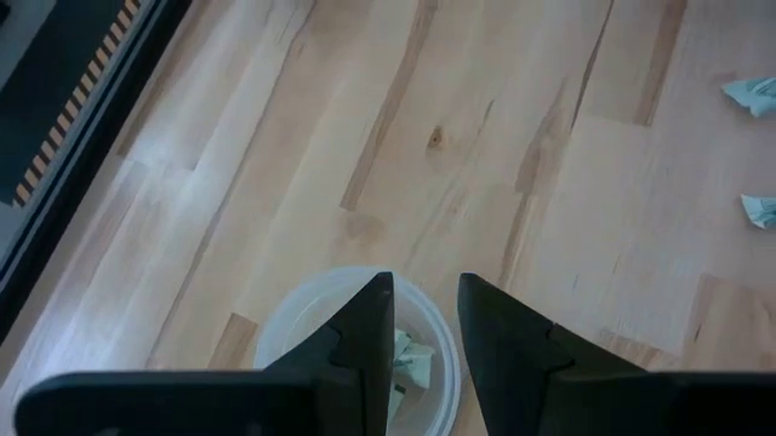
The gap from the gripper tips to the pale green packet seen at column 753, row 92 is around 25.0 cm.
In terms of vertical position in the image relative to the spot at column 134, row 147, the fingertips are further down.
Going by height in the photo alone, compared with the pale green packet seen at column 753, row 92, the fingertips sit lower.
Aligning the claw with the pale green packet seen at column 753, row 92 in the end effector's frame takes 20.0 cm to the right and 4.9 cm up.
